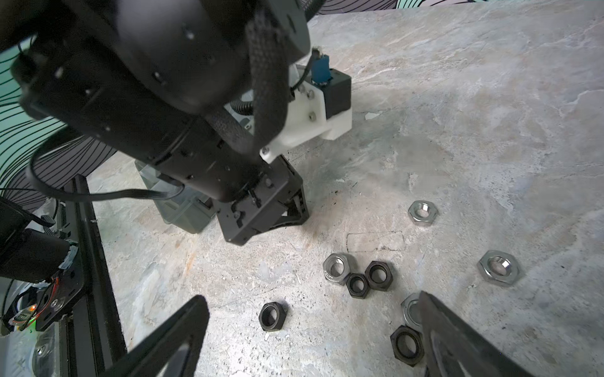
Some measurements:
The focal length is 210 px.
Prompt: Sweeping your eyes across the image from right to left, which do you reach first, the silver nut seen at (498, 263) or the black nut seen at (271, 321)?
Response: The silver nut

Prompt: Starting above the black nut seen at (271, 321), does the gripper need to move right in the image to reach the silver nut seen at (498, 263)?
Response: Yes

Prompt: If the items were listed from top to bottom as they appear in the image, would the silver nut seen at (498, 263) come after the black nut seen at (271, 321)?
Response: No

